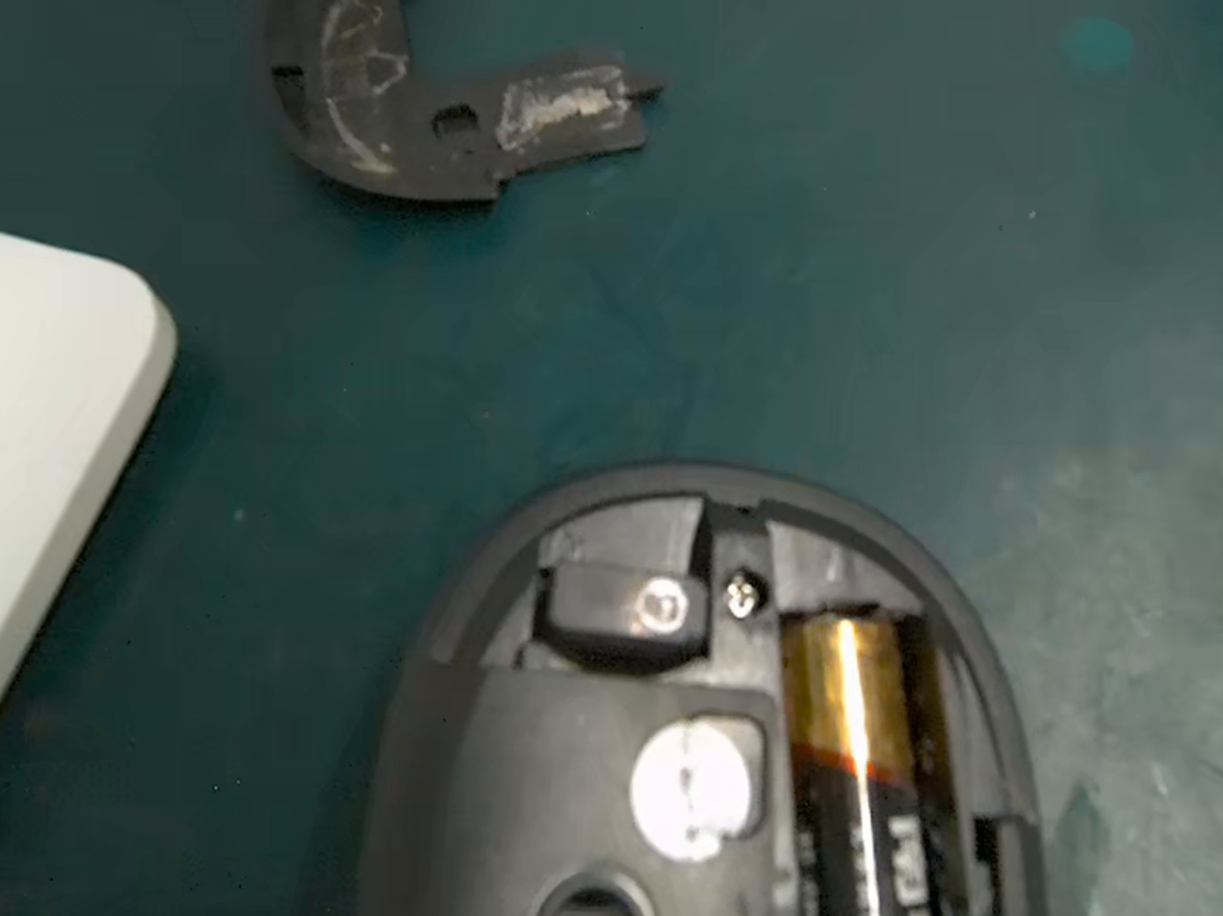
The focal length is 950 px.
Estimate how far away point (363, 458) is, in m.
0.120
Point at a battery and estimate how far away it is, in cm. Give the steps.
Pixel: (867, 891)
Endpoints: (800, 891), (932, 880)
Apparent size = sqrt((932 - 800)^2 + (891 - 880)^2) = 132 px
True size: about 1.0 cm
Depth = focal length * true size / apparent size = 950 * 1.0 / 132 = 7.2 cm
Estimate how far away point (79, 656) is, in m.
0.110
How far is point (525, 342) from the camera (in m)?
0.127
